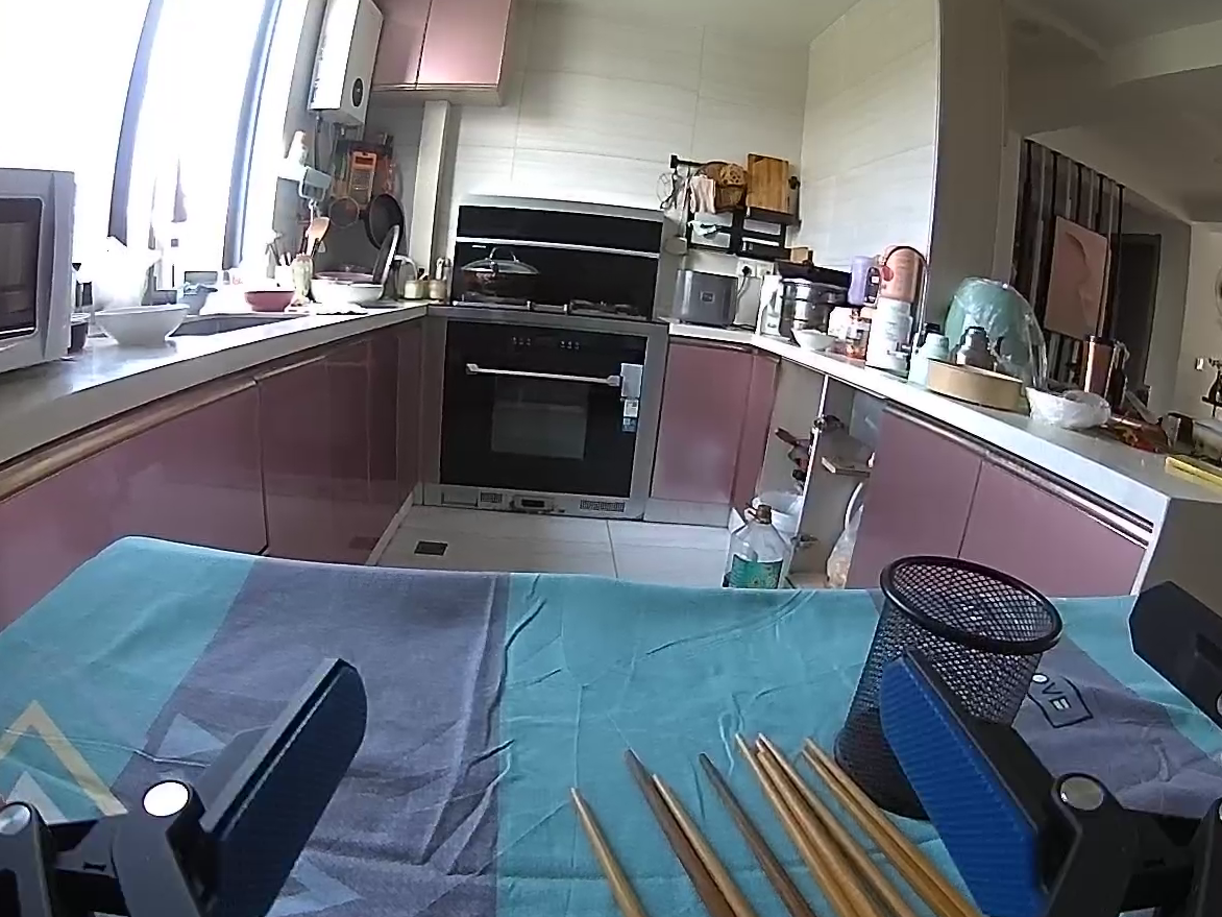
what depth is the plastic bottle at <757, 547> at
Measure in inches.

72.5

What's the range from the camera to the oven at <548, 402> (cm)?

238.6

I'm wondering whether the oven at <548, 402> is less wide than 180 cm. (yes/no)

yes

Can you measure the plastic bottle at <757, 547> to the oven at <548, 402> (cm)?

99.0

